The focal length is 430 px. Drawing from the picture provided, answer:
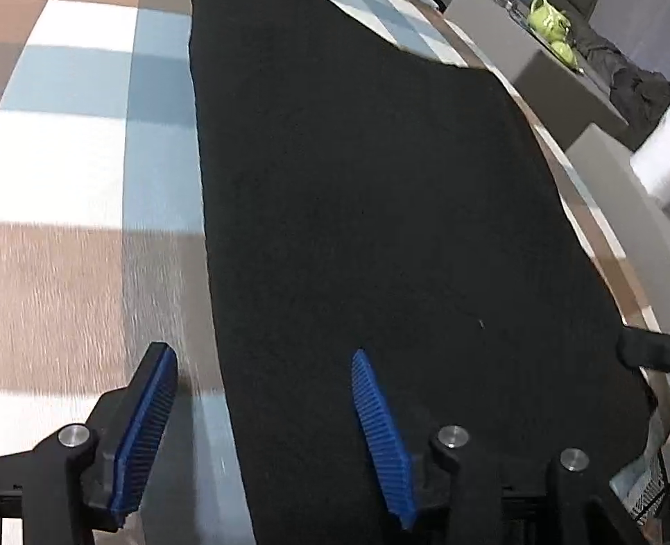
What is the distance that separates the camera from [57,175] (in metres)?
0.169

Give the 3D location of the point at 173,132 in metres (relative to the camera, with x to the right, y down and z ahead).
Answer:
(-0.089, -0.078, 0.219)

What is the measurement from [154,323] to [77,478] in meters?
0.104

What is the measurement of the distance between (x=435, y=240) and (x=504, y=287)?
0.154ft

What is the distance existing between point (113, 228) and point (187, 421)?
3.58 inches

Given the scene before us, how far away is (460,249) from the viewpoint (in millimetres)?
208

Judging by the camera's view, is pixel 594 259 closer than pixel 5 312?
No

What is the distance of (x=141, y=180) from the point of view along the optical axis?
19.2 centimetres

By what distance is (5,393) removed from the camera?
4.47 inches

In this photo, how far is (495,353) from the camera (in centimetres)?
18.4

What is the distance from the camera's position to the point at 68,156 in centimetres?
17.7

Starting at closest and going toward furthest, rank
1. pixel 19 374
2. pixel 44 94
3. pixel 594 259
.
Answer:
1. pixel 19 374
2. pixel 44 94
3. pixel 594 259

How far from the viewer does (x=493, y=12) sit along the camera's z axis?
3.160 ft

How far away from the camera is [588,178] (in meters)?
0.596

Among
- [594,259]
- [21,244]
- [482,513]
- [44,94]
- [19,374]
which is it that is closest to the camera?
[482,513]

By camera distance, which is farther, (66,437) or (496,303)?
(496,303)

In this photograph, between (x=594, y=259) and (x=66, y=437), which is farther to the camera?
(x=594, y=259)

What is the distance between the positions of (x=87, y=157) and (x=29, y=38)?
0.131 metres

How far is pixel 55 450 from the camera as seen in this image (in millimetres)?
63

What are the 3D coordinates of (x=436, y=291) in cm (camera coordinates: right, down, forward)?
(4.4, 0.8, 18.4)

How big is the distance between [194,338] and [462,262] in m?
0.128

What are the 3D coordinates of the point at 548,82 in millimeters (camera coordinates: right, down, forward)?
(559, -454, 914)

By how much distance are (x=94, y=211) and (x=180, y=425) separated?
0.102 meters
